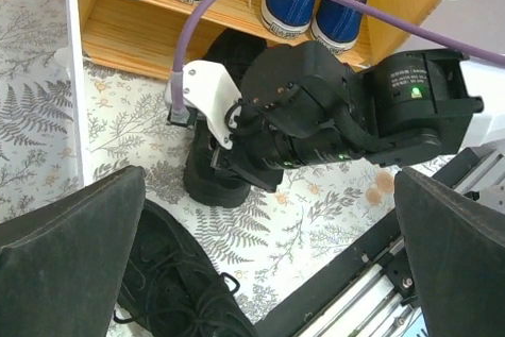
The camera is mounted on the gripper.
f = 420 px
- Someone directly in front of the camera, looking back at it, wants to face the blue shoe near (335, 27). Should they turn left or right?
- left
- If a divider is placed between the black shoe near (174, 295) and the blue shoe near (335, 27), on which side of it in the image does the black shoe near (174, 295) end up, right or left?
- left
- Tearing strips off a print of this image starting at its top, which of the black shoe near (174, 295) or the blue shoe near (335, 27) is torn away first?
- the blue shoe
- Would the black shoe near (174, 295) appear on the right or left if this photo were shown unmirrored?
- left
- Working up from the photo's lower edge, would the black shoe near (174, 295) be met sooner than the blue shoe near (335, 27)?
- yes
